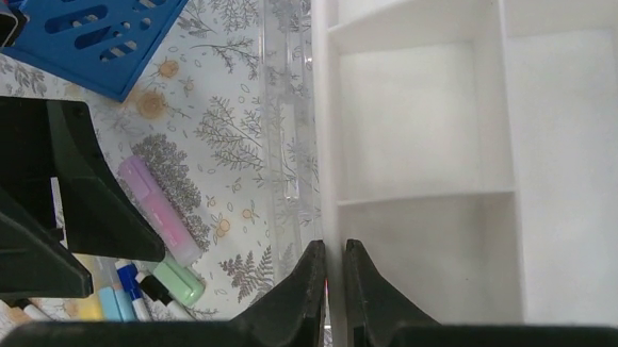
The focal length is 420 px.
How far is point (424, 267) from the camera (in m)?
0.17
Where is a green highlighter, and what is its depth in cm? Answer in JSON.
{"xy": [178, 279], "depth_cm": 37.3}
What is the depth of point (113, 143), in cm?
41.1
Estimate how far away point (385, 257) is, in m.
0.17
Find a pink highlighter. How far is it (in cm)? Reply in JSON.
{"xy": [133, 170], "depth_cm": 38.8}
